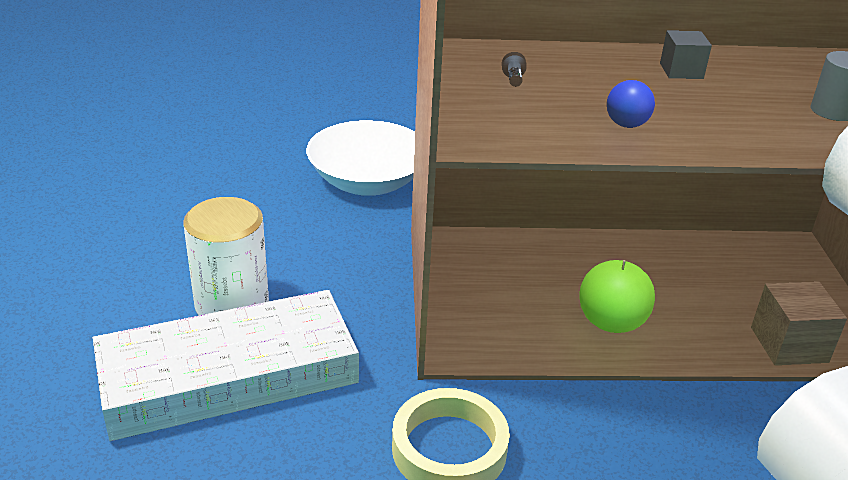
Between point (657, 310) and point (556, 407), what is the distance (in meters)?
0.182

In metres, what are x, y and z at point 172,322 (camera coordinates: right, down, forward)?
(-0.233, 0.076, 0.842)

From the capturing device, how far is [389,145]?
1166 mm

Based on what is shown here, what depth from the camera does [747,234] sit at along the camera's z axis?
1061mm

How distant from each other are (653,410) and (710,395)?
6.2 cm

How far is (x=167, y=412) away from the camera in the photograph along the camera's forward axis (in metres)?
0.777

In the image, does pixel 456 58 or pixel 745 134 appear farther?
pixel 456 58

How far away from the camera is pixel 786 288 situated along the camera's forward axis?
88.6 cm

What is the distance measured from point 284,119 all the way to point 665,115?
24.19 inches

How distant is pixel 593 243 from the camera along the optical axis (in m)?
1.033

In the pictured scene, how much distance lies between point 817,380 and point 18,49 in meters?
1.256

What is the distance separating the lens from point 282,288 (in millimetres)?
952

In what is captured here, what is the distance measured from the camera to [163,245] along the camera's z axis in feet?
3.296

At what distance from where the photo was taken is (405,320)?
91.8cm

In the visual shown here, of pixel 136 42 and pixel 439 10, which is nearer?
pixel 439 10

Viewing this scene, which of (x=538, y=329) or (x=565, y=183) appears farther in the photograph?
(x=565, y=183)

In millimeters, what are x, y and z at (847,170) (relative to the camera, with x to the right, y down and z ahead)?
(305, -50, 654)
